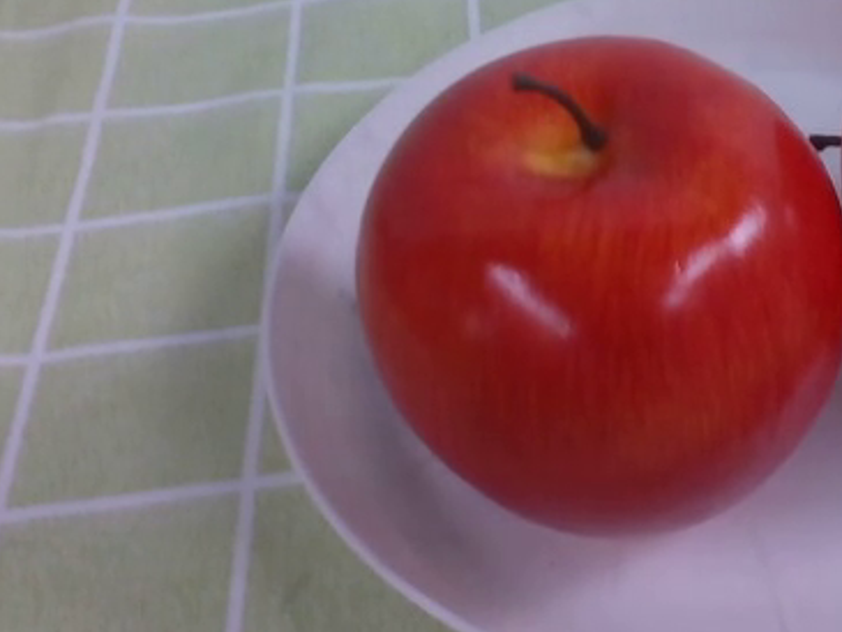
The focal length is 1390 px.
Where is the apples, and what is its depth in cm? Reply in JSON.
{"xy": [598, 273], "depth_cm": 19.9}
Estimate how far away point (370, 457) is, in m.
0.256
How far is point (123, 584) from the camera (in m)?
0.250
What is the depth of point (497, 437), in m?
0.207
